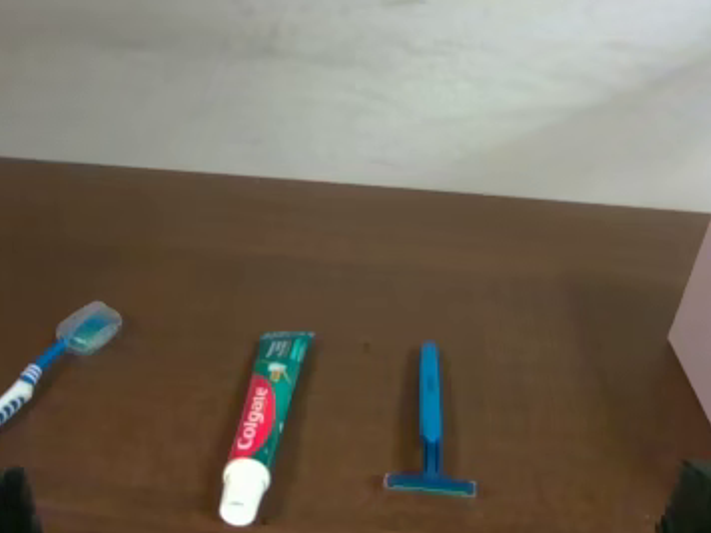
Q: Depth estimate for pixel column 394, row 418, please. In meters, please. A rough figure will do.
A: 0.35 m.
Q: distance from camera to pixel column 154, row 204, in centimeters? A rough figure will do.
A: 57 cm.
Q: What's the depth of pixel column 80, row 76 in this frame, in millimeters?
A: 604 mm.
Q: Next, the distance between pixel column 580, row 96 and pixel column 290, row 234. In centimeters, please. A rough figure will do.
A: 28 cm.
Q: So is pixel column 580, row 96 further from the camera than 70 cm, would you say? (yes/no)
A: No.
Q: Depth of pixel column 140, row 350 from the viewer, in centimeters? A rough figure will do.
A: 39 cm.
